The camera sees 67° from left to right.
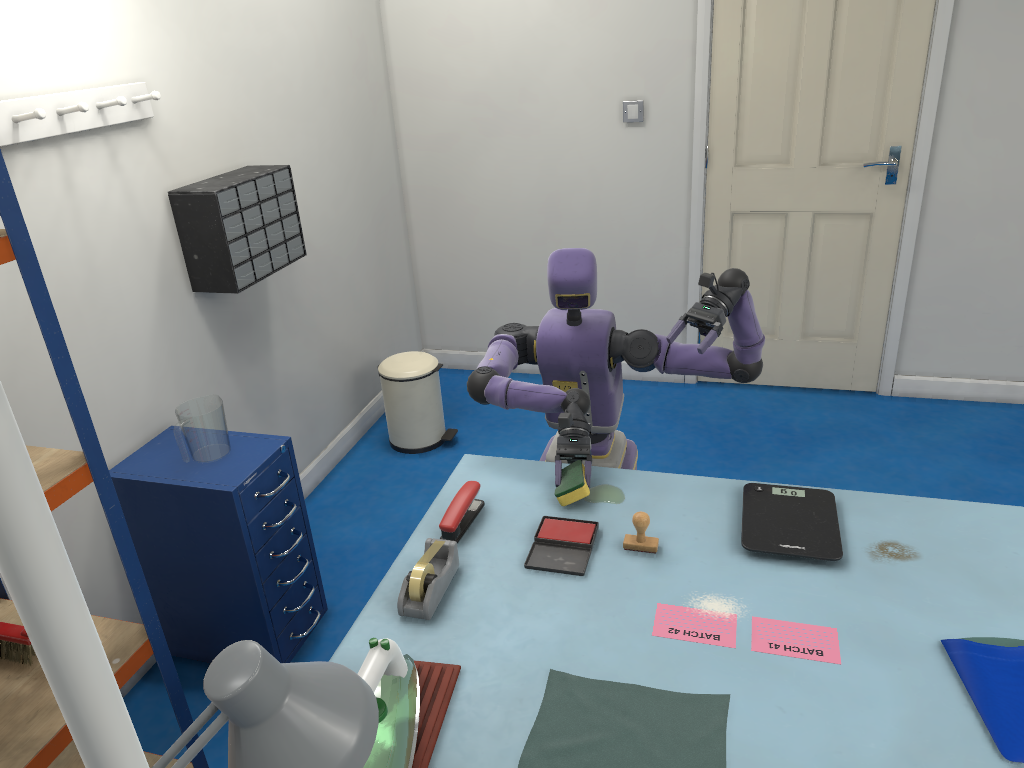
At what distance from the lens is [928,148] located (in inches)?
117.79

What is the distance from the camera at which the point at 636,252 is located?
3505 millimetres

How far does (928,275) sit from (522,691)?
2.831m

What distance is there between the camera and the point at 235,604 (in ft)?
6.871

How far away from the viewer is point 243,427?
2613 mm

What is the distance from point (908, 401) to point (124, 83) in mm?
3194

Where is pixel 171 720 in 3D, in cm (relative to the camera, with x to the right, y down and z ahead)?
(-90.8, 89.8, 206.1)

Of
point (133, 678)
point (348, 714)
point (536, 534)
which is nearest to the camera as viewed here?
point (348, 714)

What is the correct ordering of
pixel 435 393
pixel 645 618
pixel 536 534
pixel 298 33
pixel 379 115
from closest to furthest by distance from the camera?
pixel 645 618 < pixel 536 534 < pixel 298 33 < pixel 435 393 < pixel 379 115

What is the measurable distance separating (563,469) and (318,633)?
3.745 ft

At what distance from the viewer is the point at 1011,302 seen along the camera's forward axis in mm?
3157

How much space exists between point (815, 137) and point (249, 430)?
96.48 inches

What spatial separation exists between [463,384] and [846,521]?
2.564 metres

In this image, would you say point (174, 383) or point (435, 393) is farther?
point (435, 393)

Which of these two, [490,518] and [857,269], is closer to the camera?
[490,518]

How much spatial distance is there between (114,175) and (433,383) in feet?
4.822

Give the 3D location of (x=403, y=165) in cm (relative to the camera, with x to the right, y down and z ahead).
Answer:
(-51.1, -102.9, 363.8)

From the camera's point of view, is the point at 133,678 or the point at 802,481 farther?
the point at 802,481

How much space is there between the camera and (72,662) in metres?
0.278

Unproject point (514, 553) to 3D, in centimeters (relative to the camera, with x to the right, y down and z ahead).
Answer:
(0.5, 31.3, 142.6)

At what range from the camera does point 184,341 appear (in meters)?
2.309

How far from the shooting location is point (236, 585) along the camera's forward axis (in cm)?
205.9

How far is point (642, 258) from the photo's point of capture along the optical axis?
3.509 m
